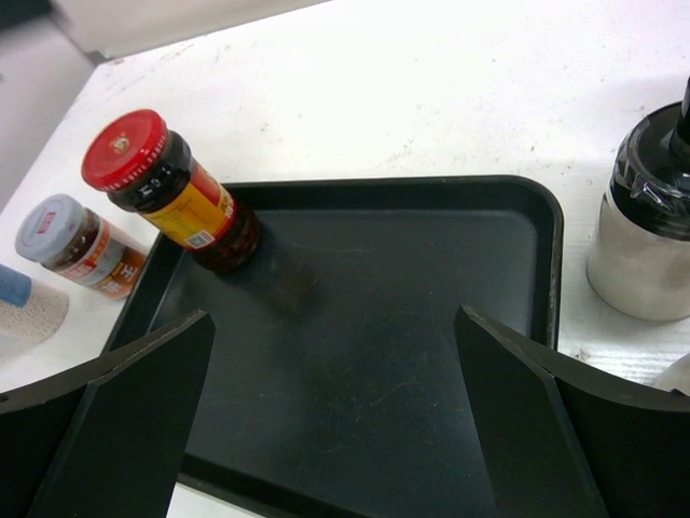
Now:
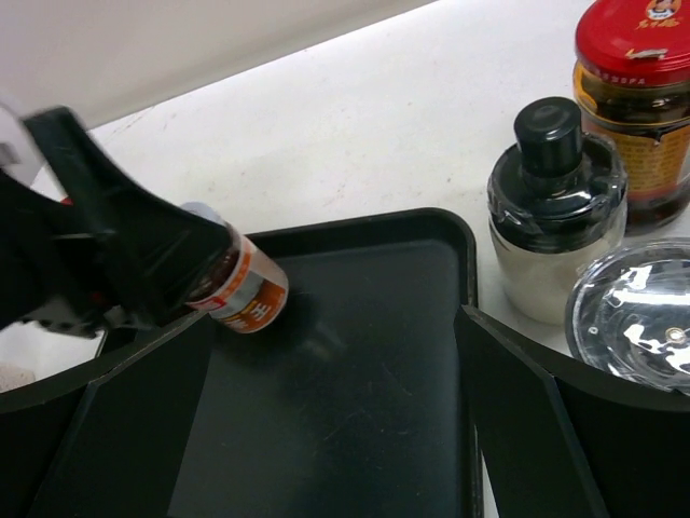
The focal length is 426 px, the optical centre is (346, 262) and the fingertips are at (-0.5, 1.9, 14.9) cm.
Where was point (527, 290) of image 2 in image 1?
[622, 278]
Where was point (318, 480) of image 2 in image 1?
[361, 446]
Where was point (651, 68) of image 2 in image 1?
out of view
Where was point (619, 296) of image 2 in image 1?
out of view
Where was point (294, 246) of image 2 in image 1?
[353, 199]
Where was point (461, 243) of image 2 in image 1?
[545, 218]
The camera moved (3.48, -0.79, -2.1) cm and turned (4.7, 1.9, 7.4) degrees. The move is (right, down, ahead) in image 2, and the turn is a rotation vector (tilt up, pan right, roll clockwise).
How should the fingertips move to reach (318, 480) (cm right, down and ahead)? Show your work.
Match in image 1: (361, 446)
Lens distortion: small
With the camera's turn undone = (361, 446) rotated by (-4.7, -1.9, -7.4) degrees = (374, 486)
Disparity in x = 374 − 318 = 56 px
Pixels from centre = 374 − 346 = 28 px
Depth = (focal length × move right − pixels from centre × move ahead) ÷ disparity = (426 × 3.48 − 28 × (-2.1)) ÷ 56 = (1482.48 − (-58.8)) ÷ 56 = 1541.28 ÷ 56 = 27.5 cm
Right of the camera = (x − centre x) × depth ÷ focal length = (318 − 346) × 27.5 ÷ 426 = -1.8 cm
Down from the camera = (y − centre y) × depth ÷ focal length = (480 − 262) × 27.5 ÷ 426 = 14.1 cm
Offset = (right, down, depth) − fingertips = (-1.8, 14.1, 27.5) − (-0.5, 1.9, 14.9) = (-1.3, 12.2, 12.6) cm
Between the fingers? no
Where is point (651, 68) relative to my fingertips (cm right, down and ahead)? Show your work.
Match in image 1: out of view, so can't triangulate
Depth by eye ≈ 17.1 cm
Right of the camera ≈ 12.4 cm
Down from the camera ≈ -7.9 cm
Offset = (right, down, depth) − fingertips = (12.4, -7.9, 17.1) − (-0.5, 1.9, 14.9) = (12.9, -9.8, 2.2) cm
Between the fingers? no
